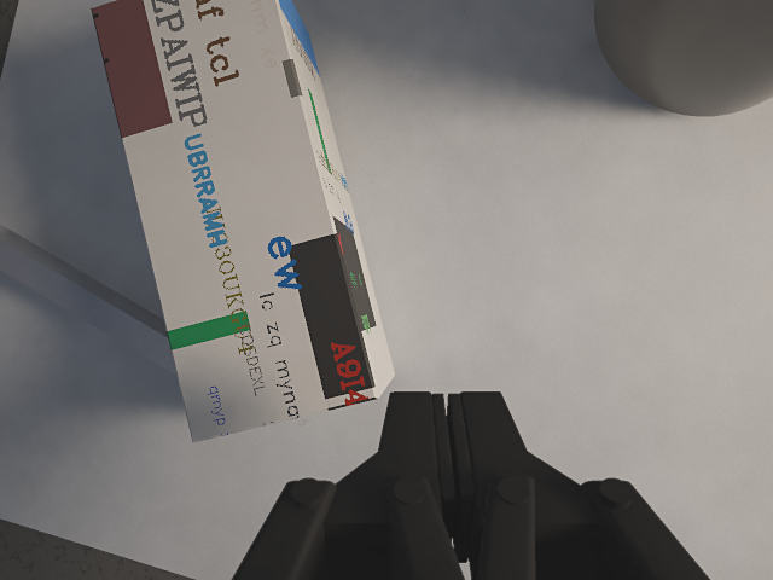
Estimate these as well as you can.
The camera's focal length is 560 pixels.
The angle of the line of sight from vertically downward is 6°.
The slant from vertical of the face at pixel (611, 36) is 4°.
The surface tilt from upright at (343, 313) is 90°.
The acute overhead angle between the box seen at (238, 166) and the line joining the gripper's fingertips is 76°.
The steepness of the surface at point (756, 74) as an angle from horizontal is 88°.
